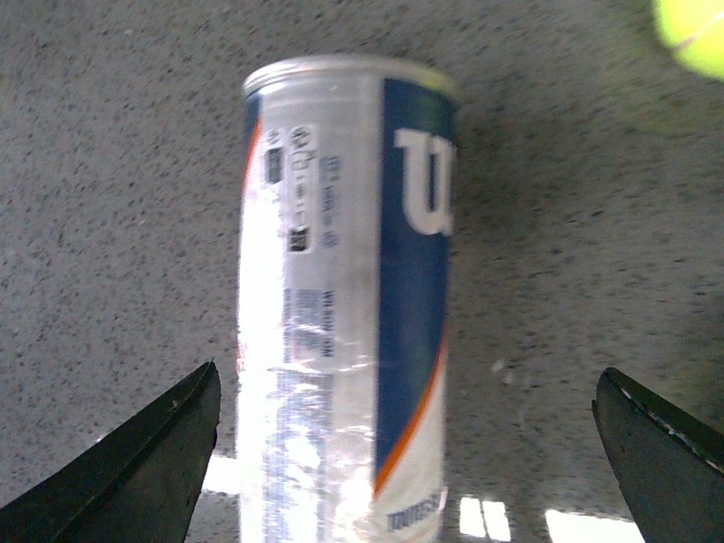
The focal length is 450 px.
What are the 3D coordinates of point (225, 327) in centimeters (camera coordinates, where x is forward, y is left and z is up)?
(22.2, 6.7, -2.5)

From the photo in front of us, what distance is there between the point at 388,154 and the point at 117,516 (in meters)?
0.107

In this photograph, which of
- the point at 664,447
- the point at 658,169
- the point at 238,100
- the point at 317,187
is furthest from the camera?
the point at 238,100

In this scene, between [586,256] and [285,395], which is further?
[586,256]

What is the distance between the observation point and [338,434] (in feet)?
0.443

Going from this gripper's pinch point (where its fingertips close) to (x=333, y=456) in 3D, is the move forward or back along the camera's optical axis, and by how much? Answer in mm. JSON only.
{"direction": "forward", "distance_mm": 35}

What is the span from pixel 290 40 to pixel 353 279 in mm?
139

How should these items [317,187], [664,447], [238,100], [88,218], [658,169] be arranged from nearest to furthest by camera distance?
[664,447] < [317,187] < [658,169] < [238,100] < [88,218]

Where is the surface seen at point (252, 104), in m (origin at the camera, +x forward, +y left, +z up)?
(0.141, 0.035, 0.054)

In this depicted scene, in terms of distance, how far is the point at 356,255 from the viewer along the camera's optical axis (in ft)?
0.430

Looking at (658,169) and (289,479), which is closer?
(289,479)

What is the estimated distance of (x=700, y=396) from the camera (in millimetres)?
174

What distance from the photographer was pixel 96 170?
23.6 cm

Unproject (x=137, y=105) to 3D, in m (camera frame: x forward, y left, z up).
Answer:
(0.229, 0.115, 0.088)

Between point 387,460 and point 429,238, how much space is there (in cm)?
7.0

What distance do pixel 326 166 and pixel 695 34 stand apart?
12.6cm

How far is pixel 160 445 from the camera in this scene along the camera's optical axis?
3.01 inches

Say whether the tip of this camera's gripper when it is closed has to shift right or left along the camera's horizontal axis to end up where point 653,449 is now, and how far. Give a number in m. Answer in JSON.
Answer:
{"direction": "right", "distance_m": 0.044}

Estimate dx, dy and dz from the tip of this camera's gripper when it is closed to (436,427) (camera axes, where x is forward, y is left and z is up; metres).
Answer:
(0.050, -0.017, -0.028)

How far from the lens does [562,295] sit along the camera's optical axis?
18.4 cm

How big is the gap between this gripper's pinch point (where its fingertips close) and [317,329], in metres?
0.040

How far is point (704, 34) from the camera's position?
14.0 cm

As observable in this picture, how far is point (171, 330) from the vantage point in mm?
229

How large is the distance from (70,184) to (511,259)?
0.753ft

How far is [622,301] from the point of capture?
179mm

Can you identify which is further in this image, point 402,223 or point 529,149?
point 529,149

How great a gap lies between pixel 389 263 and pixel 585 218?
9.6cm
